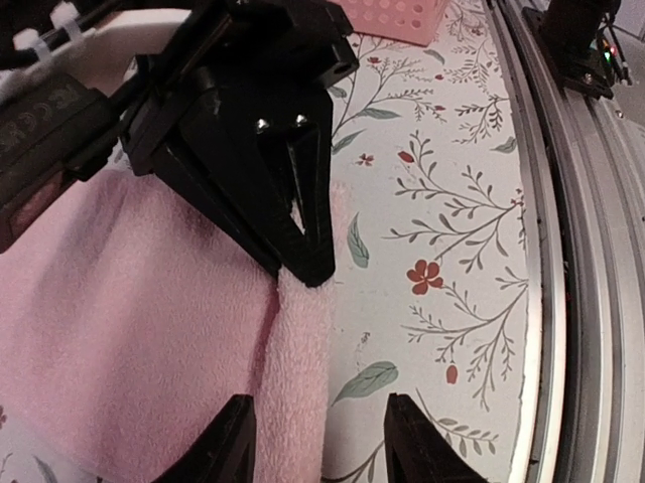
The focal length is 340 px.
**Check which of the point at [292, 123] and the point at [159, 269] is farther from the camera. Reply in plain English.**
The point at [159, 269].

**In this picture, how far from the camera is the point at [101, 316] (meters)? Reply in plain English.**
About 0.149 metres from the camera.

**Check whether the point at [564, 218] lies at a greater depth than the point at [560, 390]. (yes/no)**
yes

**Let me know the depth of the point at [164, 465]. [meters] Reply in plain English.**
It's about 0.112 metres away.

**How far away from the viewer does the point at [352, 143] sit (meters)? Reply in plain English.**
Around 0.211 metres.

